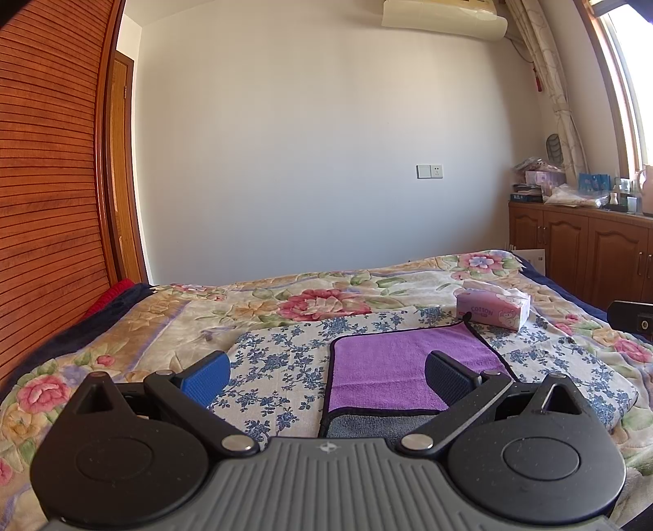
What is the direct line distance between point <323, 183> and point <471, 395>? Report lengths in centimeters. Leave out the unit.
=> 181
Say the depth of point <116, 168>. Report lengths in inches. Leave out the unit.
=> 58
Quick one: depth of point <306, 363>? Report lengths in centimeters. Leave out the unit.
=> 53
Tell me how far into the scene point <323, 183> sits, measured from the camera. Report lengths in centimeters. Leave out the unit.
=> 177
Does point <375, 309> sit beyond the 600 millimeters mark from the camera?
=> Yes
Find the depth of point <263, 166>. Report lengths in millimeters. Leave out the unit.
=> 1730
